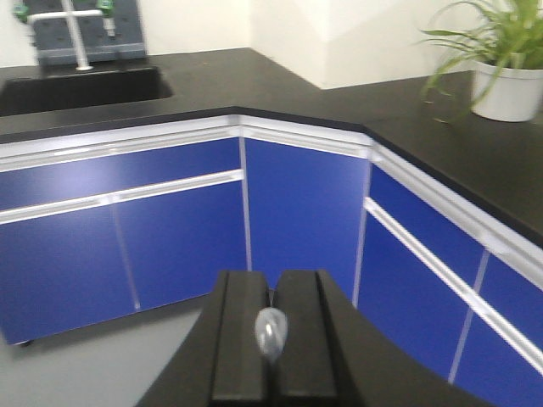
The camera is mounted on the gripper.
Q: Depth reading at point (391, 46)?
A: Close to 1281mm.
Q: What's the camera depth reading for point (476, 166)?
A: 814mm from the camera.
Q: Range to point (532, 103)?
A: 989mm or so.
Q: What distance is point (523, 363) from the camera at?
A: Looks like 730mm.
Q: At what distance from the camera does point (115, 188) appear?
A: Looks like 1173mm.
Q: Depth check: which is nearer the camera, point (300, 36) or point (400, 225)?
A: The closer one is point (400, 225).
